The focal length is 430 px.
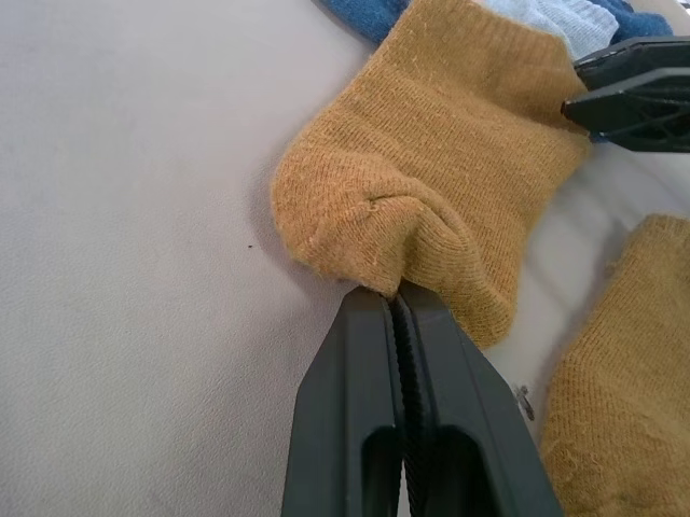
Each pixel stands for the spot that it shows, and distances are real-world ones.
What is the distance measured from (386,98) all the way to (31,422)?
0.119m

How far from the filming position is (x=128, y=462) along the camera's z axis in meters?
0.071

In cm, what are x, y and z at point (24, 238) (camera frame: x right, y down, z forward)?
(-6.2, -0.4, 8.1)

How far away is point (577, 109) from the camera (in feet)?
0.508

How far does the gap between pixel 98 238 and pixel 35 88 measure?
4.3 centimetres

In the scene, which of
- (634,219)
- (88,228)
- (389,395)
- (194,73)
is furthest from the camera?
(634,219)

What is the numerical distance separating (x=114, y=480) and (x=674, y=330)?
0.541 feet

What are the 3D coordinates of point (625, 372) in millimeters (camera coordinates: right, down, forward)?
(80, 32, 120)

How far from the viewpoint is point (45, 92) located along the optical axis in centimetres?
9.8

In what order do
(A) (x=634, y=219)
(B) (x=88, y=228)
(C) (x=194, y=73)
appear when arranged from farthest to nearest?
(A) (x=634, y=219) > (C) (x=194, y=73) > (B) (x=88, y=228)

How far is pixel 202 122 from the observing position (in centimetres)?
11.1

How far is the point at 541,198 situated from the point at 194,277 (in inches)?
4.41

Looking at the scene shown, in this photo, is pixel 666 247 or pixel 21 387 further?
pixel 666 247

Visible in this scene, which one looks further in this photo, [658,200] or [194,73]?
[658,200]

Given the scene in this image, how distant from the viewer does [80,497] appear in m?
0.067

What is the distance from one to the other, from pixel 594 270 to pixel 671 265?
0.032 meters

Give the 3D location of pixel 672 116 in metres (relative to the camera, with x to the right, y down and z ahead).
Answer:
(0.110, -0.049, 0.142)

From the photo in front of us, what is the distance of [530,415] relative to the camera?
107 millimetres

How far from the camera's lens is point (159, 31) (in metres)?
0.122

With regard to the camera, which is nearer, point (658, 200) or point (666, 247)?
point (666, 247)

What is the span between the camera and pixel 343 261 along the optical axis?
0.300ft

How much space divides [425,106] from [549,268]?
0.220ft

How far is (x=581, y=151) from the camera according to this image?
16.2 cm
